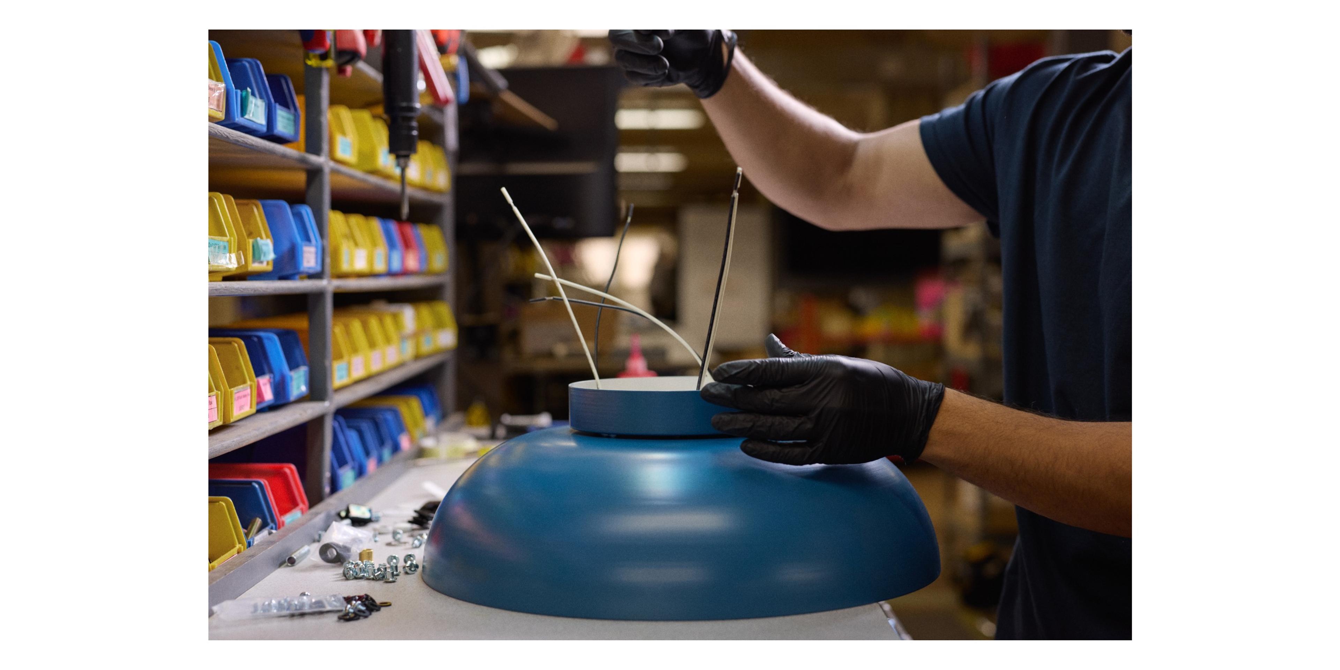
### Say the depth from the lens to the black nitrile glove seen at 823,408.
approximately 97.4 centimetres

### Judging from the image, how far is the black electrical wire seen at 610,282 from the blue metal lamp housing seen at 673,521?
approximately 27.6 centimetres

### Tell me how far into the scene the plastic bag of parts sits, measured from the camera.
approximately 98.0 centimetres

